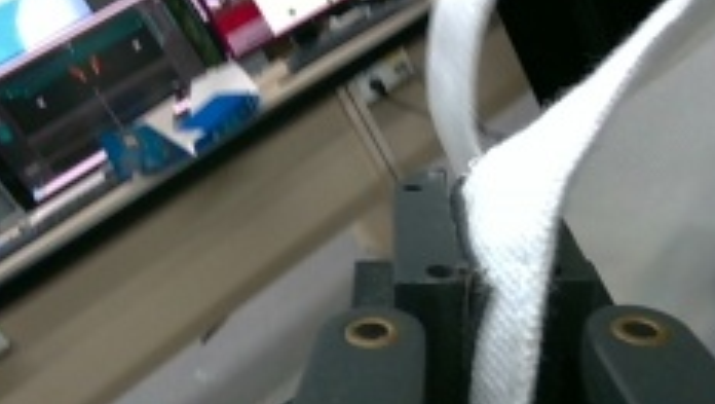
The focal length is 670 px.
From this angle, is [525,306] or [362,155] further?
[362,155]

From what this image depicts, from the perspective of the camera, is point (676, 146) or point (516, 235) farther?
point (676, 146)

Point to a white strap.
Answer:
[482, 4]

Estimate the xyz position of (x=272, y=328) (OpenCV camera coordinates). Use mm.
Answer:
(-278, 422, 2291)

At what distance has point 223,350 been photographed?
7.294 feet

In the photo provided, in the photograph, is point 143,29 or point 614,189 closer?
point 614,189

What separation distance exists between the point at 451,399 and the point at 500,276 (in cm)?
1.6

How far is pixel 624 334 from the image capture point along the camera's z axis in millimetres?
69

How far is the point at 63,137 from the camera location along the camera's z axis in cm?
253.4

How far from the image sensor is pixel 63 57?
2.512 m

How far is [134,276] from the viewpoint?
1.695 meters

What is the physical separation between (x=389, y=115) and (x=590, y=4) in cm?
68.3

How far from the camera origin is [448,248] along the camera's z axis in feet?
0.284

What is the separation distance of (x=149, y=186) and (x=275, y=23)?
1.055m

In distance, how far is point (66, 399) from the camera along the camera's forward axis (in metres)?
1.663

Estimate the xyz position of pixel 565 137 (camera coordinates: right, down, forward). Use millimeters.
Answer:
(28, -9, 89)

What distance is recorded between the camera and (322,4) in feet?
8.444
